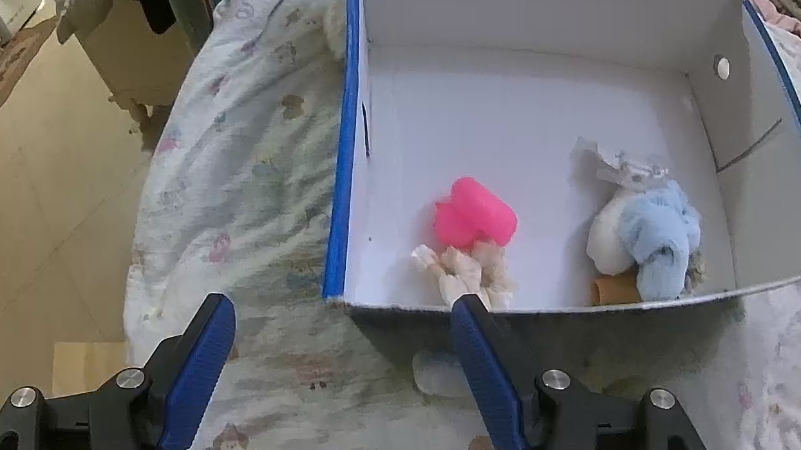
**From where this photo was taken, how far away is the pink soft toy at pixel (x=474, y=213)?
A: 102 mm
B: 222 mm**
B

**How wide is the pink soft toy at pixel (x=474, y=213) from the gripper's point of view?
A: 43 mm
B: 95 mm**
A

**Looking at this photo, what's the depth of the box at pixel (x=516, y=22)?
A: 275 mm
B: 169 mm**
A

